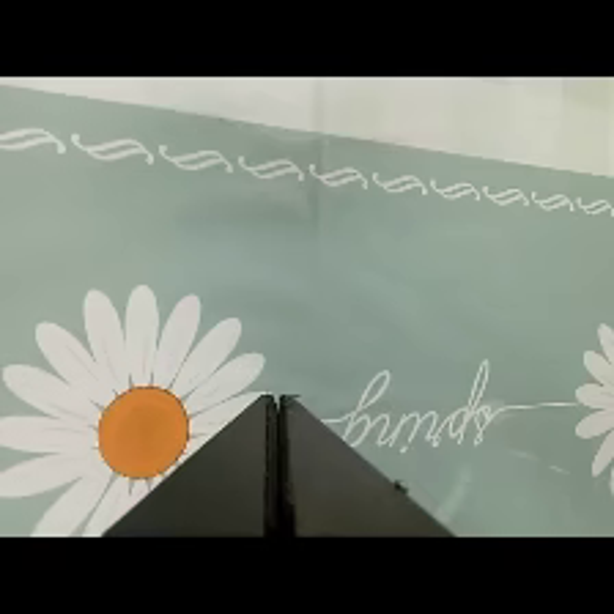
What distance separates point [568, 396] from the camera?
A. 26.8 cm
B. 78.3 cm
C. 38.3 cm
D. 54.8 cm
C
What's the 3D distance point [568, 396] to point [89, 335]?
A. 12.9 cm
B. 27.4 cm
B
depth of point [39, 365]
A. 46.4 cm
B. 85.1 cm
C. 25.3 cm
C
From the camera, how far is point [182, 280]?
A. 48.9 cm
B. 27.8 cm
B
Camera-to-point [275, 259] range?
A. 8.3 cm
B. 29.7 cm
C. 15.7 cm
B
